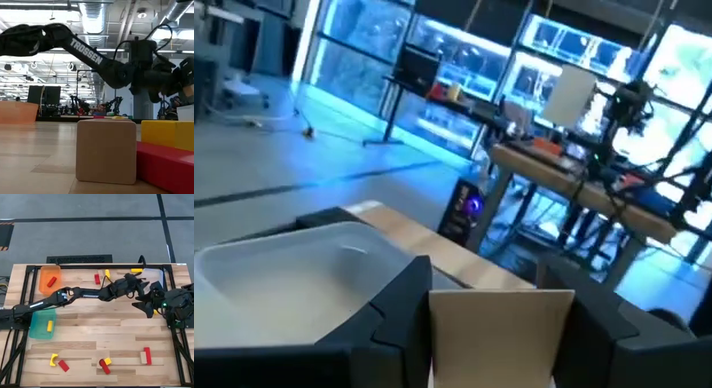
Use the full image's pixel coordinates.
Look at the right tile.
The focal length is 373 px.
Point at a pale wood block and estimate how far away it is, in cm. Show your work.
Location: (498, 350)
Endpoints: (433, 350), (558, 350)
Size in pixels = 558 - 433 = 125 px
Actual size ≈ 2.8 cm
Depth = focal length × actual size / size in pixels = 373 × 2.8 / 125 = 8.4 cm
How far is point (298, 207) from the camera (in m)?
2.27
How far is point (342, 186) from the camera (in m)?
2.85
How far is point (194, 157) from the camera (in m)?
2.36
